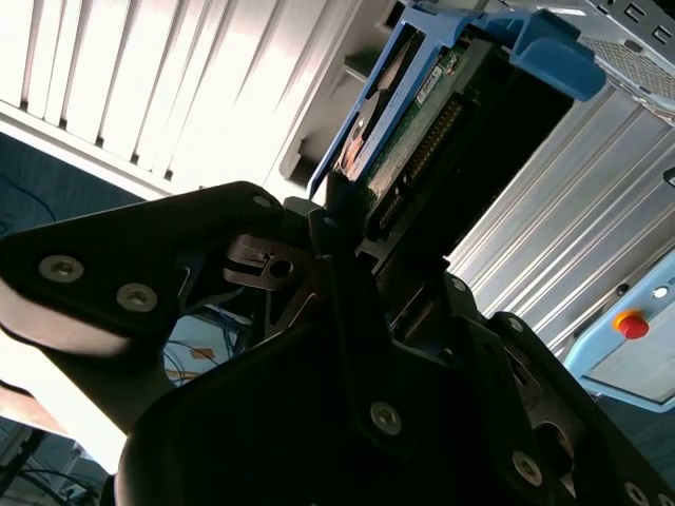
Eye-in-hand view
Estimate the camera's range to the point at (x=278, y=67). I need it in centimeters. approx. 40.9 cm
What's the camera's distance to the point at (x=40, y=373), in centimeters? approx. 7.2 cm
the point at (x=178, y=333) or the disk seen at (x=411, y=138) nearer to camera the disk seen at (x=411, y=138)
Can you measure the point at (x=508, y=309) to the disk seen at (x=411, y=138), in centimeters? approx. 49.3 cm
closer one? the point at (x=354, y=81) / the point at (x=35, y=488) the point at (x=354, y=81)
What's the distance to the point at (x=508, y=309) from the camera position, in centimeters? approx. 55.6 cm
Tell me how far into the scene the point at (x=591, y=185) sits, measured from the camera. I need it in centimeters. approx. 46.1 cm
